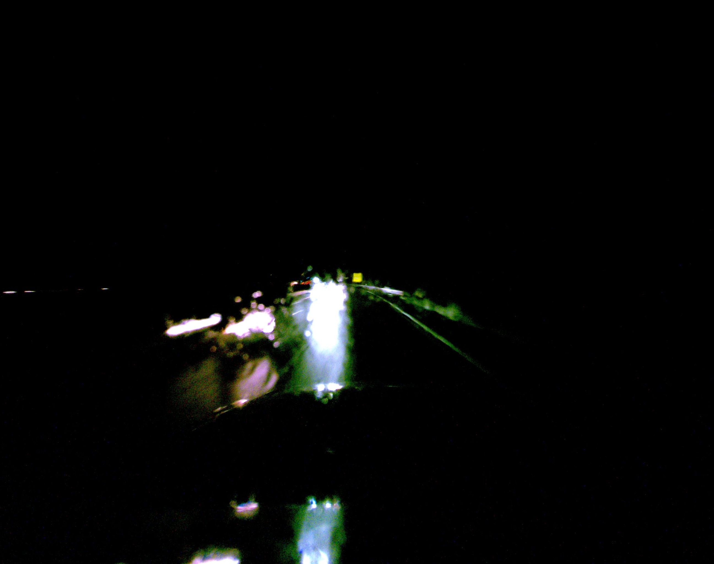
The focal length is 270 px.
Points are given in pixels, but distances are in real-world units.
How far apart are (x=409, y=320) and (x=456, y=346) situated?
4602 millimetres

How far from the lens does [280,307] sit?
8.09 meters

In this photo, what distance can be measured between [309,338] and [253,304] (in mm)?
1838

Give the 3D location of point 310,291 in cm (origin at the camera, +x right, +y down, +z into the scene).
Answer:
(-1510, 308, 7748)

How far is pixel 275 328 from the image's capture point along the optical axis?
7.35m

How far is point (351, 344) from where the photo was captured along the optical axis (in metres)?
6.68

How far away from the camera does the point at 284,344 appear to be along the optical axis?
23.4ft

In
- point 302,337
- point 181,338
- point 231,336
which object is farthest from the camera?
point 181,338

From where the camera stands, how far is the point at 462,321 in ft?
26.2

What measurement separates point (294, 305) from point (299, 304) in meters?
0.85

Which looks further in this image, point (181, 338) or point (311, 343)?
point (181, 338)

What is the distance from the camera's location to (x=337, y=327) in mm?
9497

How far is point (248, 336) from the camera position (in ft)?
22.8

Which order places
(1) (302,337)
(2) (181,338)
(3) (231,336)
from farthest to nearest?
(2) (181,338) > (1) (302,337) > (3) (231,336)

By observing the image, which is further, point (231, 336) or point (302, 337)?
point (302, 337)

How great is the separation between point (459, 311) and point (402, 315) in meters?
4.20

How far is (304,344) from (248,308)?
1.93 meters

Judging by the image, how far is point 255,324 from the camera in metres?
7.05

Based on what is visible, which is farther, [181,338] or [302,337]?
[181,338]

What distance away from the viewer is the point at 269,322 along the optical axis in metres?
7.17

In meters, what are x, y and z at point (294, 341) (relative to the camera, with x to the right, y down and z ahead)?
(-1.80, 1.59, 7.10)

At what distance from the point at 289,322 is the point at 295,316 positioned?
0.77 metres

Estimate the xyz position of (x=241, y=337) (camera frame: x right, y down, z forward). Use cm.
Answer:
(-313, 146, 692)
